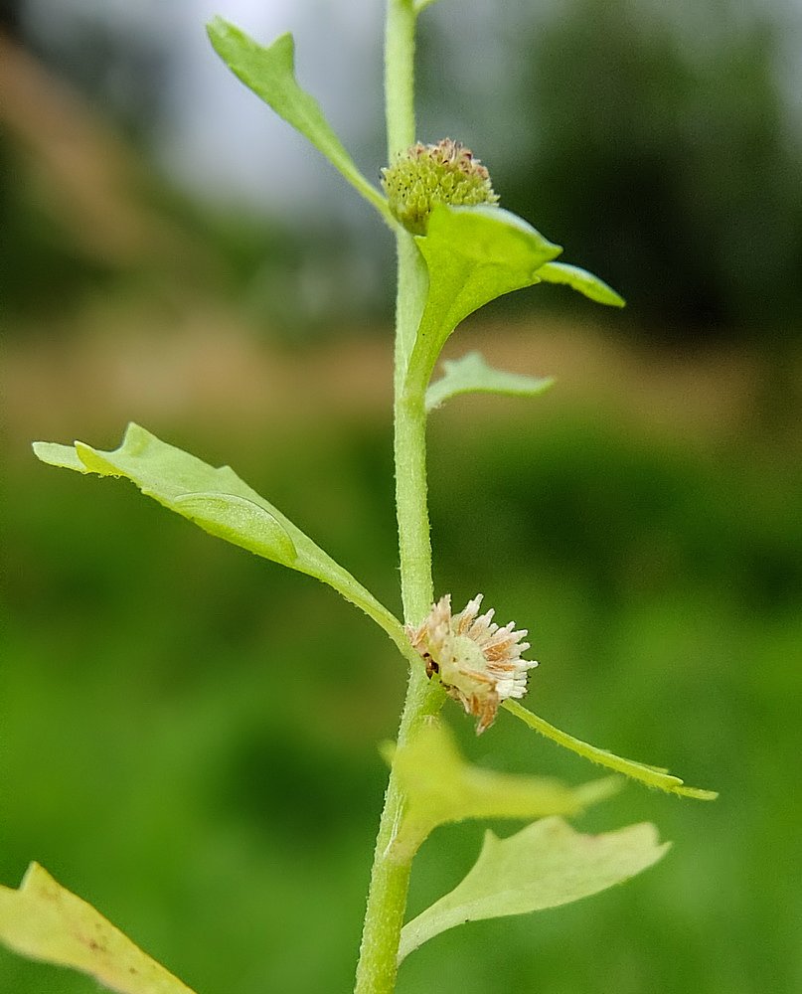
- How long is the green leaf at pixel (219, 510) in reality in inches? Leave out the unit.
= 0.5
